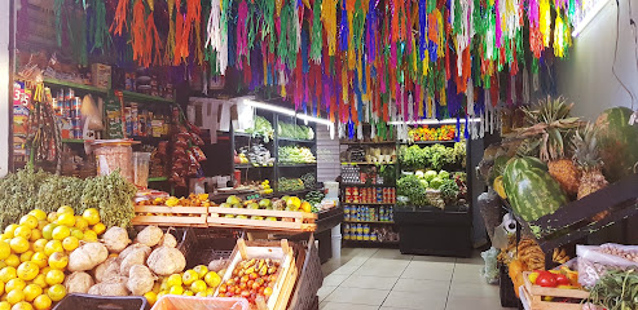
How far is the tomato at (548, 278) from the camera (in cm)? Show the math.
Opposite edges: (535, 280), (557, 280)
Actual size ≈ 10.0 cm
Size in pixels = 557 - 535 = 22 px
Focal length ≈ 420 px
Depth = focal length × actual size / size in pixels = 420 × 10.0 / 22 = 190.9 cm
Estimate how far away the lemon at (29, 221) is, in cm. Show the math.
Opposite edges: (20, 218), (38, 224)
Actual size ≈ 10.8 cm
Size in pixels = √((38 - 20)² + (224 - 218)²) = 19 px
Depth = focal length × actual size / size in pixels = 420 × 10.8 / 19 = 238.7 cm
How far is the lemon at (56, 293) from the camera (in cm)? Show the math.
Opposite edges: (46, 293), (66, 293)
Actual size ≈ 10.7 cm
Size in pixels = 66 - 46 = 20 px
Depth = focal length × actual size / size in pixels = 420 × 10.7 / 20 = 224.7 cm
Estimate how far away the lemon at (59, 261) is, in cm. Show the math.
Opposite edges: (48, 260), (68, 260)
Actual size ≈ 11.3 cm
Size in pixels = 68 - 48 = 20 px
Depth = focal length × actual size / size in pixels = 420 × 11.3 / 20 = 237.3 cm
